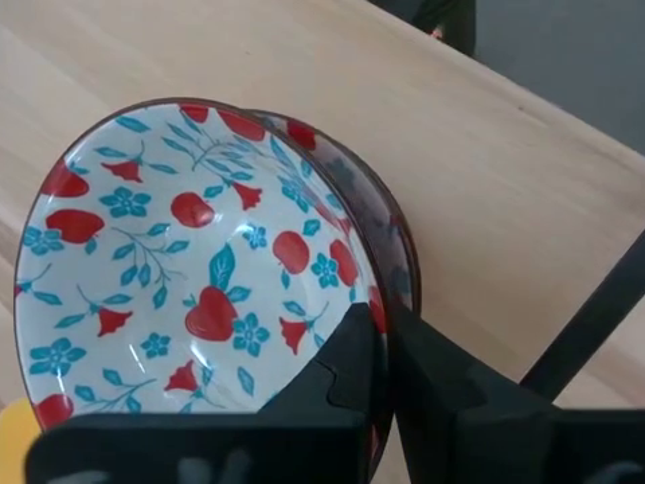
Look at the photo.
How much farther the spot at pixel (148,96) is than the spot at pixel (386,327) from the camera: one hundred forty-six millimetres.
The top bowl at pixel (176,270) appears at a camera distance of one hundred fifty-eight millimetres.
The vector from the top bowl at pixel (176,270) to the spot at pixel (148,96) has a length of one hundred twenty-seven millimetres.
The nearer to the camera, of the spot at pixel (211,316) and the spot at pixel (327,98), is the spot at pixel (211,316).
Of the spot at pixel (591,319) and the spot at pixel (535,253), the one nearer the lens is the spot at pixel (591,319).
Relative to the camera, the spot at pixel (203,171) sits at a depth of one hundred forty-two millimetres.
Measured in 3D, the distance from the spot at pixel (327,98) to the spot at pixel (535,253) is one hundred fifteen millimetres.
